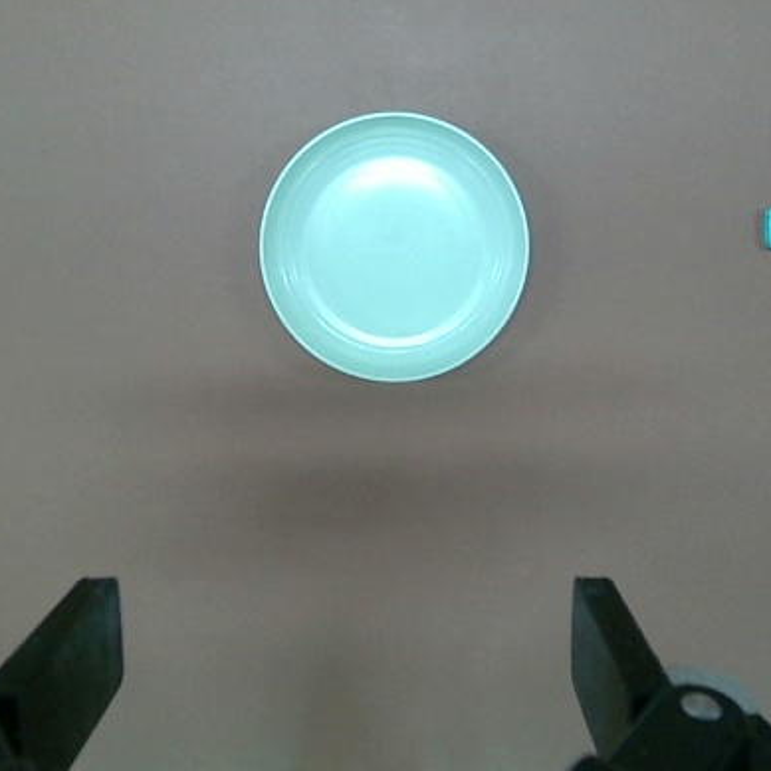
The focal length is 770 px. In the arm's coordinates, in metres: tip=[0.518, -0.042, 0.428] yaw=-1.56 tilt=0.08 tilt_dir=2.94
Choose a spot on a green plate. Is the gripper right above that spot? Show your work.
Green plate: pixel (395, 246)
Spot straight below the gripper: (392, 292)
Error right in the picture ≈ 0.002 m
Error up in the picture ≈ 0.035 m
Picture right, in the arm's axes = (cos(yaw), sin(yaw)) = (cos(-1.56), sin(-1.56)) = (0.011, -1.000)
Picture up, in the arm's axes = (-sin(yaw), cos(yaw)) = (1.000, 0.011)
Move = error right * picture right + error up * picture up = 0.002 * (0.011, -1.000) + 0.035 * (1.000, 0.011) = (0.035, -0.002) m
New position = tip + move = (0.518, -0.042) + (0.035, -0.002) = (0.553, -0.044) m
Distance to move = sqrt(0.035^2 + (-0.002)^2) = 0.035 m
Lined up (within 0.02 m)? 0.035 >= 0.02, so no
